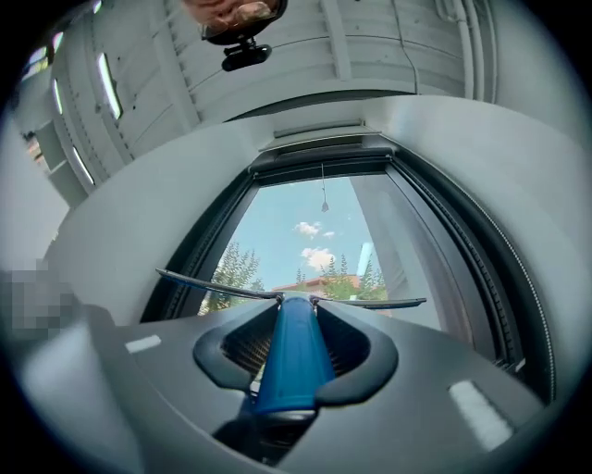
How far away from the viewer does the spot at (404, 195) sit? Around 17.1in
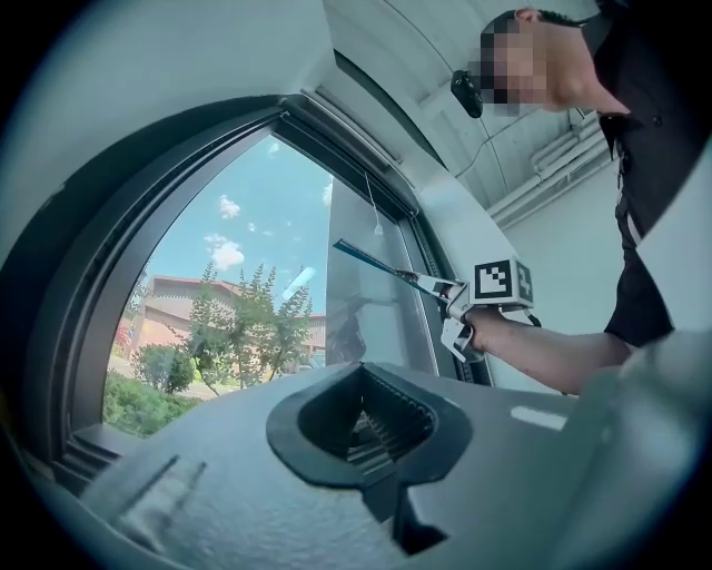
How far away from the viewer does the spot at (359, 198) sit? Around 25.7in
